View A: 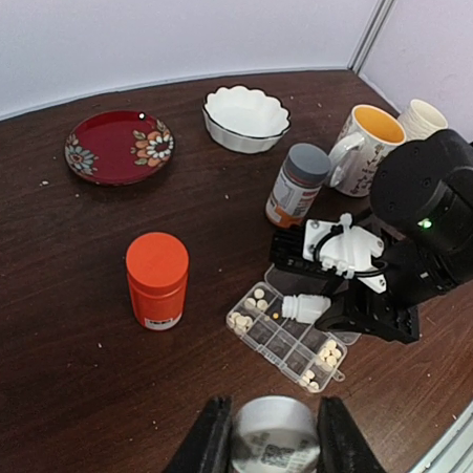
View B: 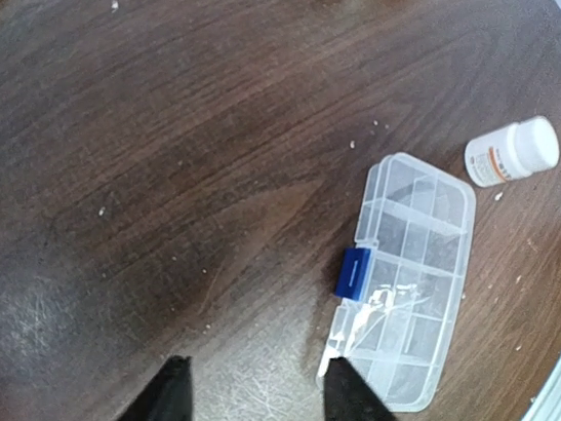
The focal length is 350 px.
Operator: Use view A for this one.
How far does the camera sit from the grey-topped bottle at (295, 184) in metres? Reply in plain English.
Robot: The estimated depth of the grey-topped bottle at (295, 184) from the camera is 0.400 m.
